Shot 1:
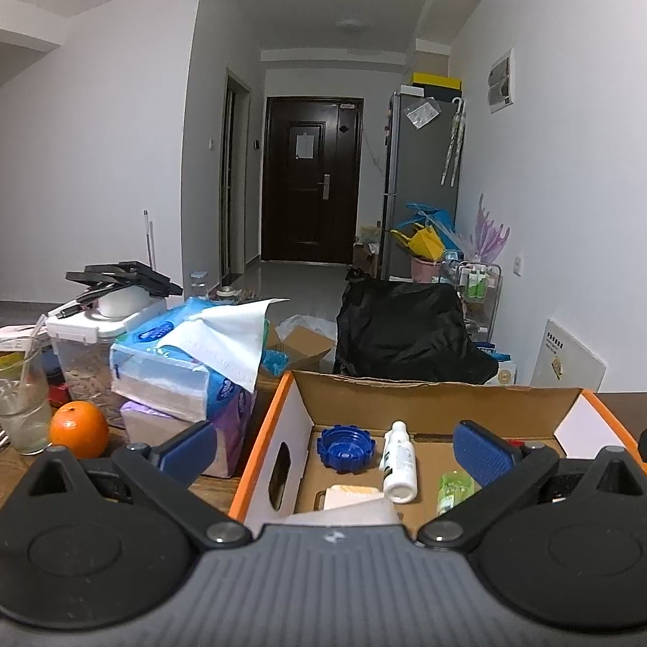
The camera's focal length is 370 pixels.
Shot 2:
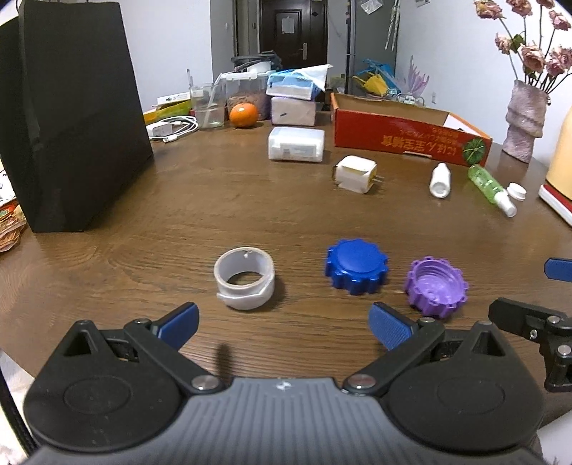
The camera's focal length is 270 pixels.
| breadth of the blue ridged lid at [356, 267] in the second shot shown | 2.1 inches |
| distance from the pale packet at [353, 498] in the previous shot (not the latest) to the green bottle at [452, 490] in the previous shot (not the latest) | 3.3 inches |
